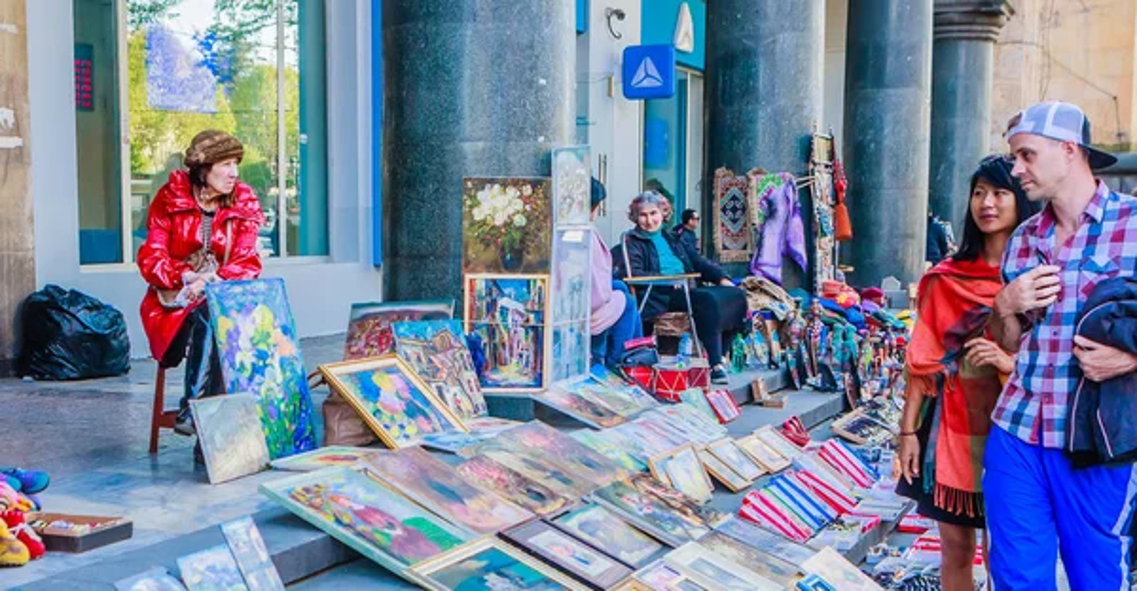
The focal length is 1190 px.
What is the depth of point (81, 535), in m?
3.791
